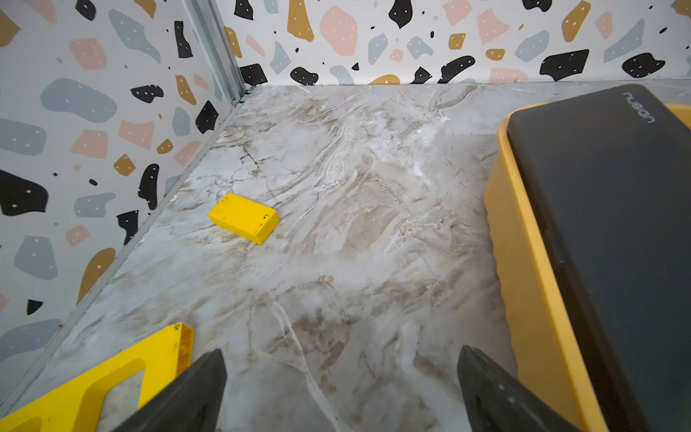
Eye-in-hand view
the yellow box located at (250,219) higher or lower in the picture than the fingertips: Higher
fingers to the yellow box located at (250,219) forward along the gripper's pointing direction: 13.7 centimetres
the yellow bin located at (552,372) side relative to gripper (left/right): Right
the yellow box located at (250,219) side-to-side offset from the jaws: Left 8.3 centimetres
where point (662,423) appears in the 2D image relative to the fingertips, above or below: Below
